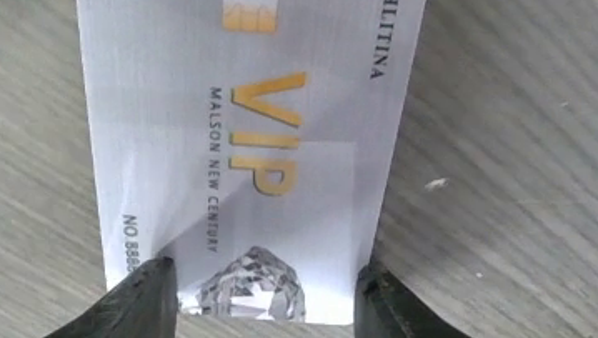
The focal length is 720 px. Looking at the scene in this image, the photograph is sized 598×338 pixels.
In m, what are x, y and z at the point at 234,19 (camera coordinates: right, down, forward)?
(-0.010, -0.023, 0.113)

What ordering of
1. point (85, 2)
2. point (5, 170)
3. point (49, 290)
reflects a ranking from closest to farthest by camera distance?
point (85, 2), point (5, 170), point (49, 290)

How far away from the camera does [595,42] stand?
4.55 inches

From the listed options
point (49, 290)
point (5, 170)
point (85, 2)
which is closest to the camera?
point (85, 2)

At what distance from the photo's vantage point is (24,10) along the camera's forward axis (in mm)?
113

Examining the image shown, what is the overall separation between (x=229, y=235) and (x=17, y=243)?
0.142 ft

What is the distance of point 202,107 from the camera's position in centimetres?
12.4

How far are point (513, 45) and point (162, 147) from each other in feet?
0.204

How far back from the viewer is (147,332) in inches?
4.44

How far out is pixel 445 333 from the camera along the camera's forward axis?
4.00 inches

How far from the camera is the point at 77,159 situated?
131 mm

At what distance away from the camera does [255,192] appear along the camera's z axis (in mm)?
136

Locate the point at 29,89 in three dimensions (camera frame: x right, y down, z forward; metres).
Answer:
(-0.046, -0.014, 0.122)

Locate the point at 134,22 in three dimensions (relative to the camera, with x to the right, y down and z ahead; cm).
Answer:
(-2.6, -2.3, 11.4)

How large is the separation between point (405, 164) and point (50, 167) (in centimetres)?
6.5

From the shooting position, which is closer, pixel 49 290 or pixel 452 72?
pixel 452 72

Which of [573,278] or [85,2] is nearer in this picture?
[85,2]

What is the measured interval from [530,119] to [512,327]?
0.180 ft

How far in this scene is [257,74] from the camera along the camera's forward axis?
4.72 inches

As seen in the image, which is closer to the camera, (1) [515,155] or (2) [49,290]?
(1) [515,155]

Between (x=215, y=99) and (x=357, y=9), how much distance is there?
1.12 inches

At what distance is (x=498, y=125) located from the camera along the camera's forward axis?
12.6 cm

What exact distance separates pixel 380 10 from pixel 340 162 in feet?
0.099
